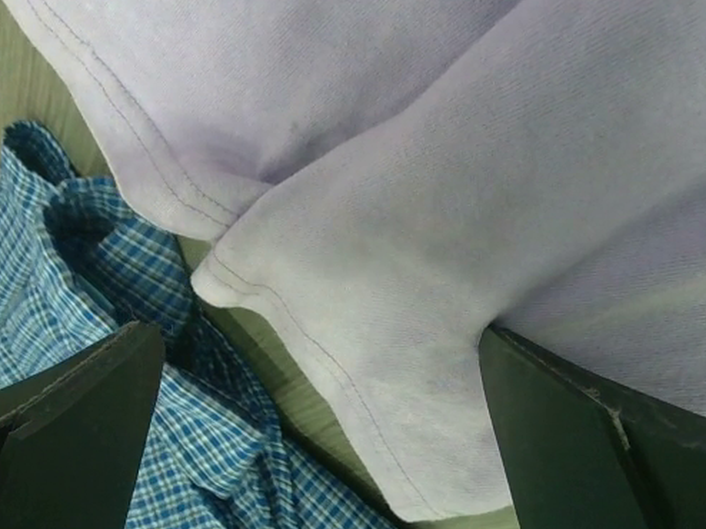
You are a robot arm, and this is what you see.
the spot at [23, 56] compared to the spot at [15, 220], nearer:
The spot at [23, 56].
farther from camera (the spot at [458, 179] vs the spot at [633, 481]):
The spot at [458, 179].
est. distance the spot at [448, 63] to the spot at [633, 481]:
84 mm.
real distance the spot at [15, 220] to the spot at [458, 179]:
213 mm.
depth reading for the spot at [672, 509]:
70 mm.
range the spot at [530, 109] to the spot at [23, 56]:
194 mm.
